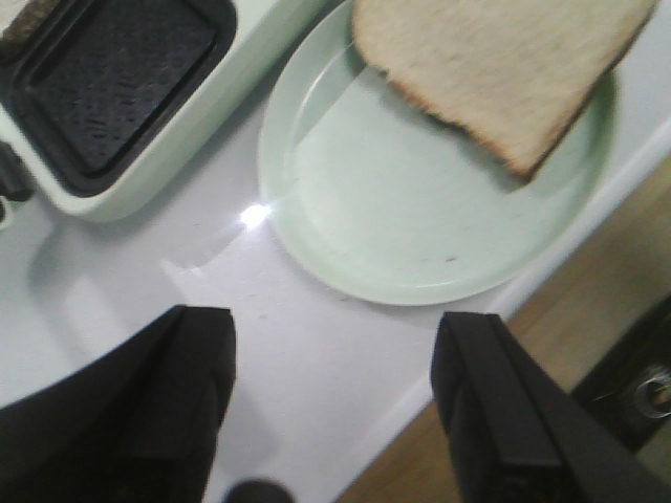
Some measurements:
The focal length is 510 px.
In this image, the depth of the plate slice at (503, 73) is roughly 0.259 m.
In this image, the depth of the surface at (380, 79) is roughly 0.303 m.
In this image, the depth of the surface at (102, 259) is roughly 0.345 m.
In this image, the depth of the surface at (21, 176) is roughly 0.298 m.
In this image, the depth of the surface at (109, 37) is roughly 0.315 m.
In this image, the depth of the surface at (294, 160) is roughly 0.309 m.
